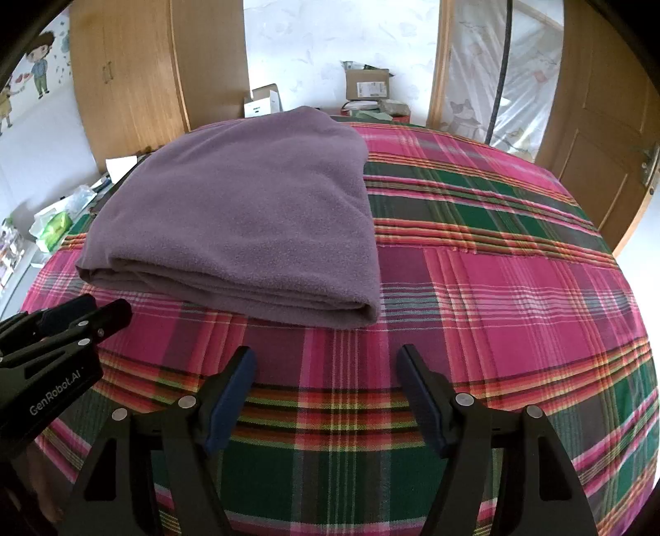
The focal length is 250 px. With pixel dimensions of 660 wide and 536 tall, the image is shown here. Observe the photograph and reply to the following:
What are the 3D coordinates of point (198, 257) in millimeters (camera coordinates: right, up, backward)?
(-65, 12, -116)

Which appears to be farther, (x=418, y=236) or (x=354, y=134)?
(x=354, y=134)

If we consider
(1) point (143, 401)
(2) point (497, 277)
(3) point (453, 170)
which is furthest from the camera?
(3) point (453, 170)

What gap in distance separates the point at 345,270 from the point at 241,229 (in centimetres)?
6.2

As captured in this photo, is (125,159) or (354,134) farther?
(125,159)

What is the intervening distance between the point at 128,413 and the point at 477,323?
183 millimetres

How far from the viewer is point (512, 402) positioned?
10.4cm

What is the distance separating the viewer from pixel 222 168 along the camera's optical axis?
171mm

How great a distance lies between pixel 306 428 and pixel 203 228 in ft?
0.394

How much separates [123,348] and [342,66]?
1382 mm

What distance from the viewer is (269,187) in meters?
0.157

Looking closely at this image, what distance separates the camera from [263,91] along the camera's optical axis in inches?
41.96

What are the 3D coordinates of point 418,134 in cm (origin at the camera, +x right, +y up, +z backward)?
(14.9, 24.7, -35.4)

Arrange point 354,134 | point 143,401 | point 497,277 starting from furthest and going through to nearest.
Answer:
point 354,134 > point 497,277 > point 143,401

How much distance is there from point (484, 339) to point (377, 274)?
0.263 ft

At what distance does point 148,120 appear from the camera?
0.711m

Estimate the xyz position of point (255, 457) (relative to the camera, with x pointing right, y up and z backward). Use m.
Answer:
(-0.034, -0.081, -0.094)

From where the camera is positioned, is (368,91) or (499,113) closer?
(368,91)

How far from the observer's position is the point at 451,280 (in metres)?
0.161

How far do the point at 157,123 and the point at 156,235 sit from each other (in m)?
1.072

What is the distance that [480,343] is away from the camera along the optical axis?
130 mm

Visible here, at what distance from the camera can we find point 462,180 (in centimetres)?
25.7

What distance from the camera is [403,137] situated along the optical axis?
0.333m
